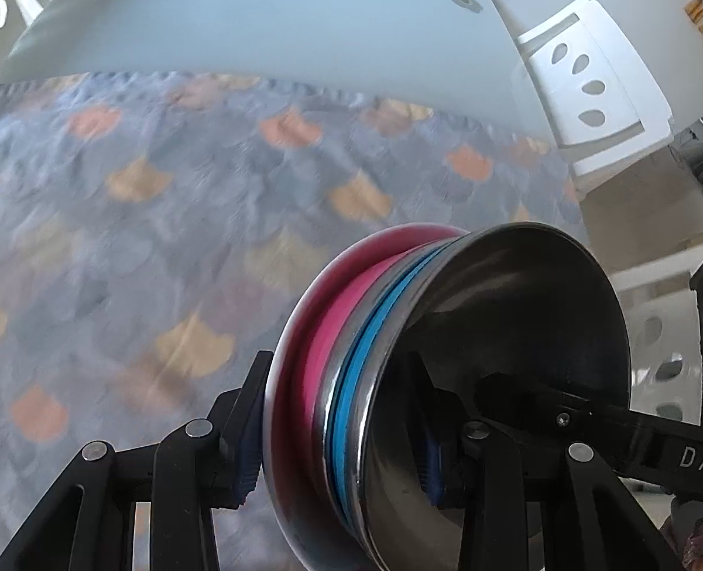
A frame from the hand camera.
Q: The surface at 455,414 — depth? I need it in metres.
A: About 0.085 metres.
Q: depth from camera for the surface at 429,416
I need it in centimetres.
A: About 8.5 centimetres.
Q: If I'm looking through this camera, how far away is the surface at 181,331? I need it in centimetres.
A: About 22.5 centimetres.
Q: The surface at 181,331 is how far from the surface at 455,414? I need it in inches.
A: About 7.9 inches.
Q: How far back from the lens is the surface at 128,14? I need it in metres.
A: About 0.278 metres.
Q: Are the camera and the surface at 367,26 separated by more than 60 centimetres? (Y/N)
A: N.
